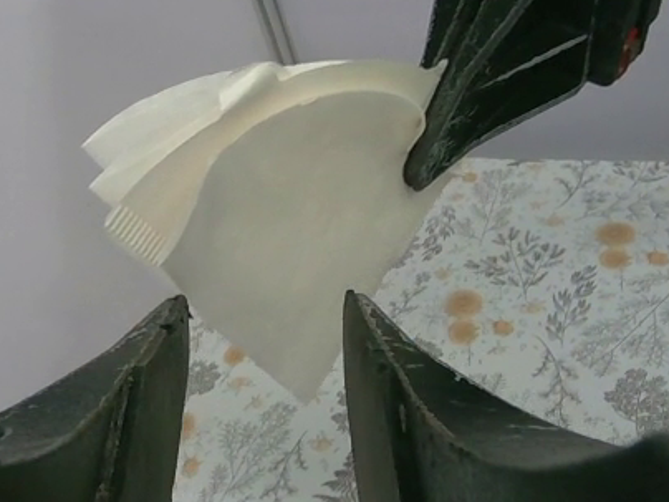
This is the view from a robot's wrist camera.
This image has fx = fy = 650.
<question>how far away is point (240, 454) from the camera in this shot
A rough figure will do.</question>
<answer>25 inches</answer>
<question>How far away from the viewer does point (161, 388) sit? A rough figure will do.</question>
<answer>4 inches</answer>
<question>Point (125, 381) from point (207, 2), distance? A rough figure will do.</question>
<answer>33 inches</answer>
